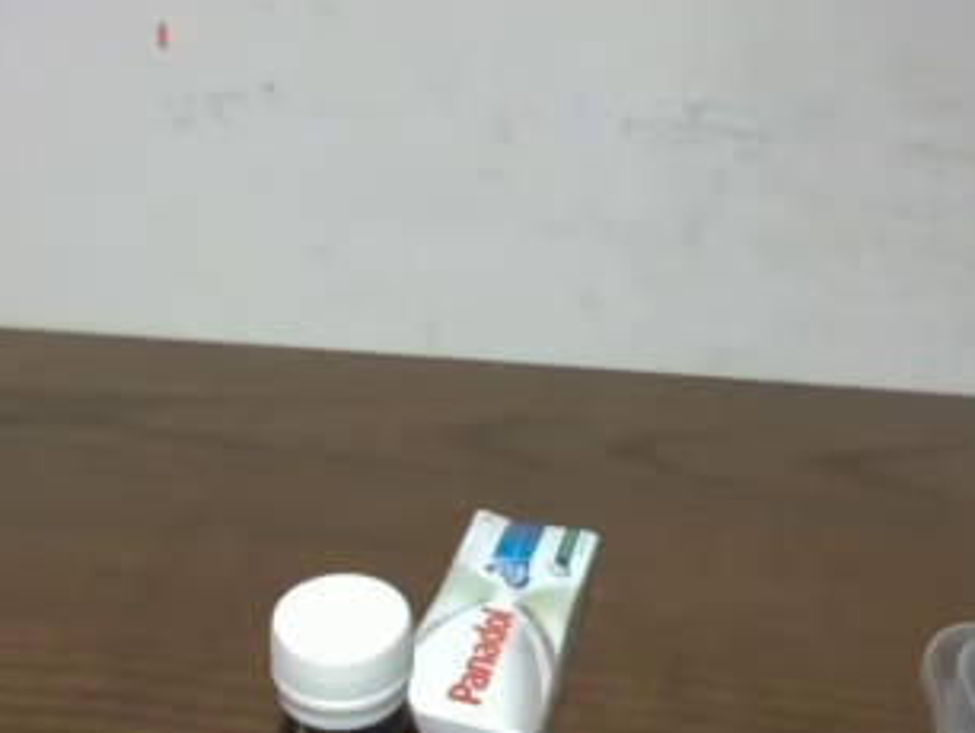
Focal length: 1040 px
Prompt: Looking at the white cap seen at (339, 619), how wide is it? [meters]
Response: approximately 0.029 meters

Prompt: Estimate depth: the white cap seen at (339, 619). [meters]
Response: approximately 0.218 meters

